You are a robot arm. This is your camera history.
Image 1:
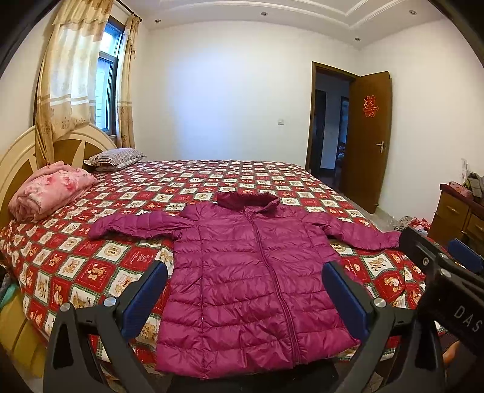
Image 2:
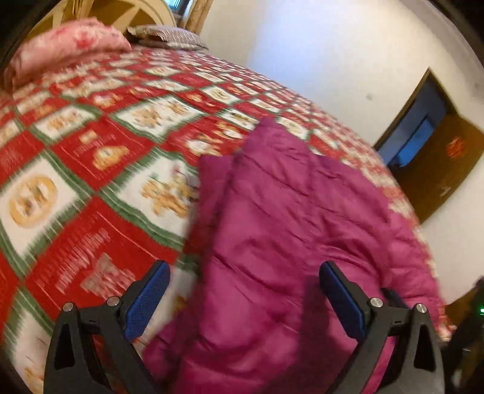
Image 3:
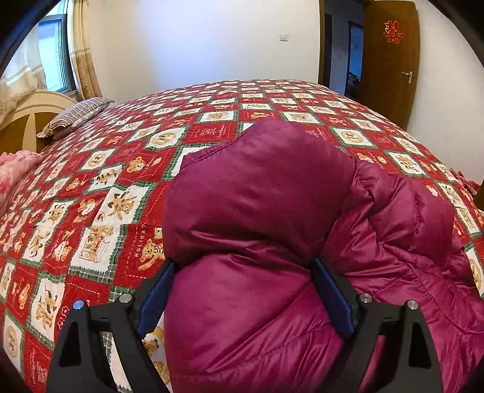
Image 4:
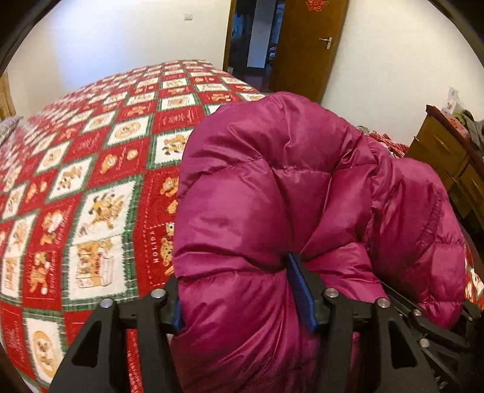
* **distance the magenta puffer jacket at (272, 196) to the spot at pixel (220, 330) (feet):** 0.2
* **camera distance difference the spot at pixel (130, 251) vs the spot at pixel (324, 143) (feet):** 0.1
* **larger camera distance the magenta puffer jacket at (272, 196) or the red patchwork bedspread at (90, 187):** red patchwork bedspread
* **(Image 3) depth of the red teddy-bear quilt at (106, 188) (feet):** 0.8
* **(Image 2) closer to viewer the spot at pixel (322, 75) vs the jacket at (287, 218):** jacket at (287, 218)
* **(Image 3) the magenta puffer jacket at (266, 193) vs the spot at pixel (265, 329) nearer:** spot at pixel (265, 329)
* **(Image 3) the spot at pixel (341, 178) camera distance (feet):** 0.3
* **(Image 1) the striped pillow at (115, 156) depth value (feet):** 4.1
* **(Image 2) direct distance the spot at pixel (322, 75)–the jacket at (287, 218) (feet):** 7.0
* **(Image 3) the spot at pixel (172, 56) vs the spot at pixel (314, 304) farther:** spot at pixel (172, 56)
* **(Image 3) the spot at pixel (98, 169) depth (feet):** 0.9
